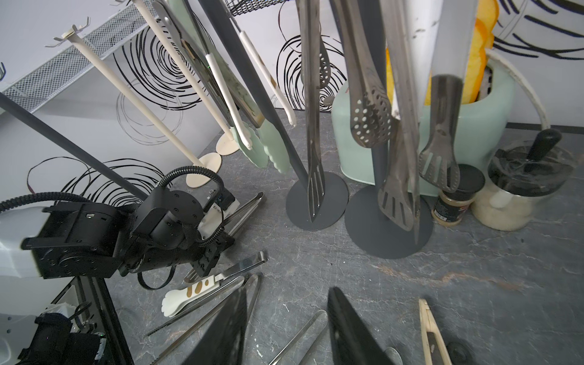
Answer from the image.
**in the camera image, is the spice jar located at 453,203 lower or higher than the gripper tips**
In the camera image, the spice jar located at 453,203 appears higher than the gripper tips.

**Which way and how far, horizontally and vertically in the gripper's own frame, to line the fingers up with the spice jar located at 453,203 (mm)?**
Move 223 millimeters to the right and 59 millimeters down.

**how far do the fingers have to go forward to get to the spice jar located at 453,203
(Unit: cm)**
That'd be 17.2 centimeters.

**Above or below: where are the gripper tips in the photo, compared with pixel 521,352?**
The gripper tips appear above pixel 521,352 in the photo.

